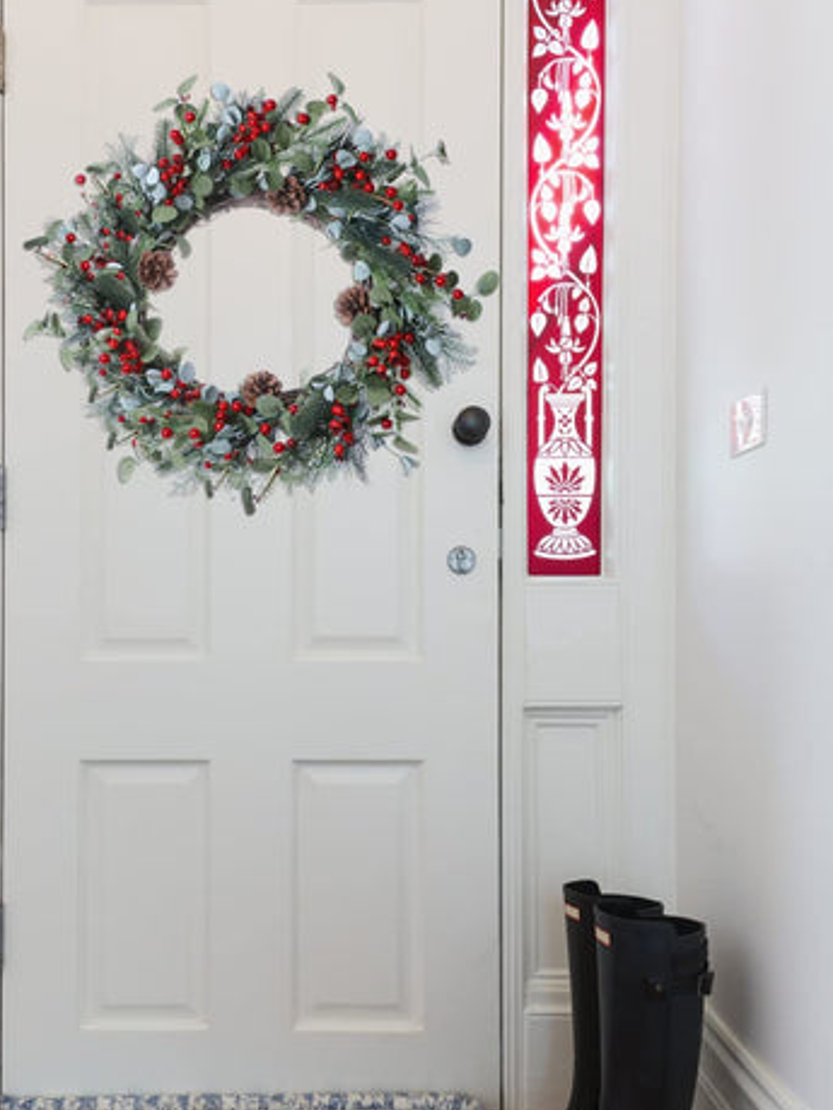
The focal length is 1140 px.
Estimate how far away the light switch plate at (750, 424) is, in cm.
152.6
